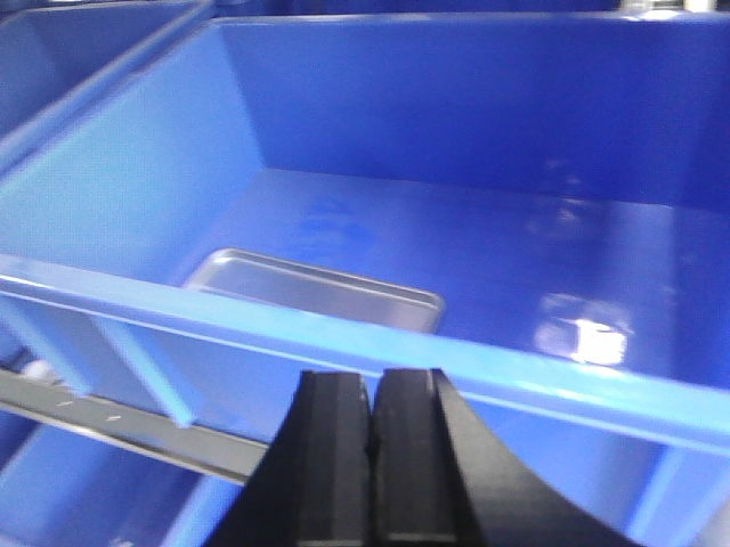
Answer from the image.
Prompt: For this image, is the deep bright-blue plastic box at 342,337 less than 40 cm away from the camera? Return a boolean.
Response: true

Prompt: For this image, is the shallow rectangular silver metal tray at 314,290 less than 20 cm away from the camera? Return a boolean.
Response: false

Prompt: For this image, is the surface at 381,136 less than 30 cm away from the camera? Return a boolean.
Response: false

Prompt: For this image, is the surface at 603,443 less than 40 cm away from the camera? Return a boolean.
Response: true

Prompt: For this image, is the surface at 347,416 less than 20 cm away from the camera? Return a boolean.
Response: true

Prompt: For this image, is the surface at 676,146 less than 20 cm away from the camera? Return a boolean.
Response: false

